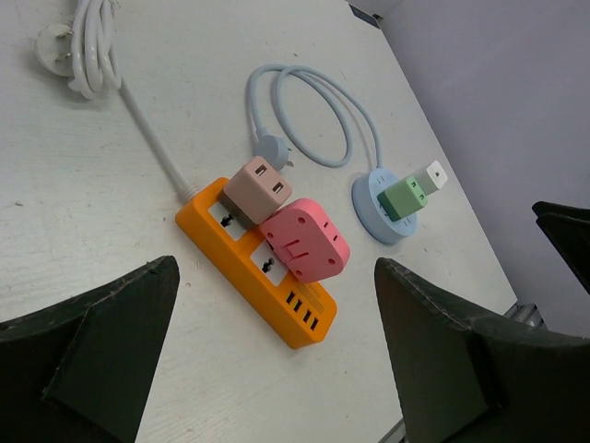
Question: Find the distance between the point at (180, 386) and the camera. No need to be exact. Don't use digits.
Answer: Ten inches.

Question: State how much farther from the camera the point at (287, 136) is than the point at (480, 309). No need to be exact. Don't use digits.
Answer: Fourteen inches.

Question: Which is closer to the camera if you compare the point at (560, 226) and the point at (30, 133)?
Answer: The point at (30, 133).

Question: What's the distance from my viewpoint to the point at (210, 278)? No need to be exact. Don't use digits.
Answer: Twelve inches.

